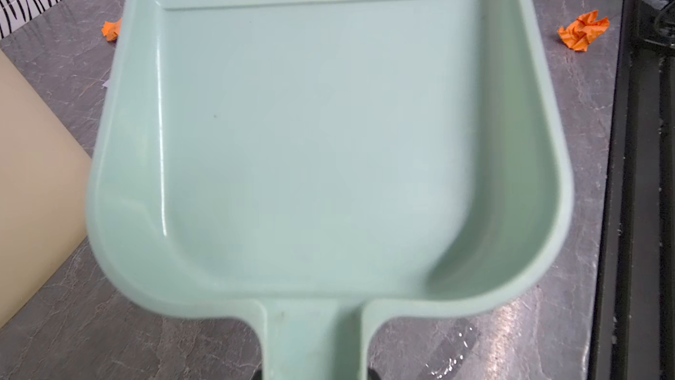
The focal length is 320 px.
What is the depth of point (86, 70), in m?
0.389
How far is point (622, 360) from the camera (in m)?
0.227
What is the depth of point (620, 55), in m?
0.382
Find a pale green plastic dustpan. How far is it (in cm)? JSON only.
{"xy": [331, 177], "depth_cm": 12.0}
